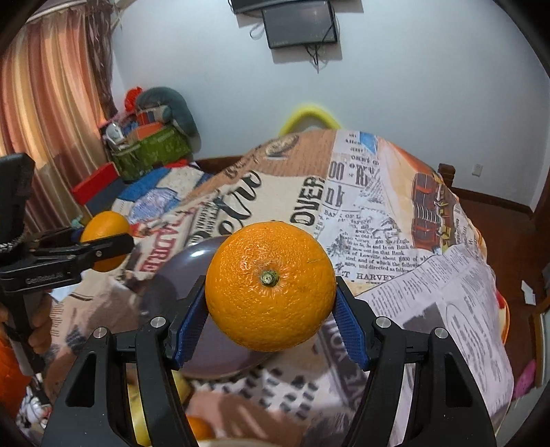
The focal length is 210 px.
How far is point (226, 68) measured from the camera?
3.650ft

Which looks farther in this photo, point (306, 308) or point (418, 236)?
point (418, 236)

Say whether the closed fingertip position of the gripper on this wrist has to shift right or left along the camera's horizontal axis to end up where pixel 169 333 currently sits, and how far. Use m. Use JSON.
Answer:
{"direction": "left", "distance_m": 0.039}

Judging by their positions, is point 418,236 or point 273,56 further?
point 273,56

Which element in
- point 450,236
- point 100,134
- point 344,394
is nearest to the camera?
point 344,394

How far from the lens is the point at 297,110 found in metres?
1.198

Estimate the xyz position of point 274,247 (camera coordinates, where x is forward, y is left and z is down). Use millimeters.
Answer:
(93, -2, 8)

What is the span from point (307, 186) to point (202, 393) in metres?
0.360

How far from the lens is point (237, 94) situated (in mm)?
1226

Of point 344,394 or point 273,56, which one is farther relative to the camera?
point 273,56

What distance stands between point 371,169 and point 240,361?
433mm

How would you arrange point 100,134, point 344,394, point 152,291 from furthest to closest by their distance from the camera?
1. point 100,134
2. point 152,291
3. point 344,394

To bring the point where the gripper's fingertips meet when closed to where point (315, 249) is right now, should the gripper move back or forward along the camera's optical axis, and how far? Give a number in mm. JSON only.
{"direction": "back", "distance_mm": 32}

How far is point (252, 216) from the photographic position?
1.205 feet

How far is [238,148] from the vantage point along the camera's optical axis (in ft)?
4.997

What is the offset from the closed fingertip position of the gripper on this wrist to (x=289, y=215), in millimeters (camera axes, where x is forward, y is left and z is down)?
(221, -32, -57)

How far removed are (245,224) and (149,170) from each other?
1.344 metres

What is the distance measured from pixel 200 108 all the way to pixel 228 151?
41.5 cm

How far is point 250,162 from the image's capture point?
54.7cm

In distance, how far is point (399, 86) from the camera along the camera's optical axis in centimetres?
85.3

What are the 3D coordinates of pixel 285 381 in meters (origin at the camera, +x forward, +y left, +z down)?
(0.152, -0.014, 0.136)

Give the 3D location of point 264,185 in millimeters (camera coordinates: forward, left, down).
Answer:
(424, 10, -86)

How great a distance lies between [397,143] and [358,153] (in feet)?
3.182

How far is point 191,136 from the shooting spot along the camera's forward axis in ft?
4.976

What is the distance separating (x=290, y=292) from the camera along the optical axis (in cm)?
8.3

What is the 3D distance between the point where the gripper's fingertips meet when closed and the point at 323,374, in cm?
10.7

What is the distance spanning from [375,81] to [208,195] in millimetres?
1151
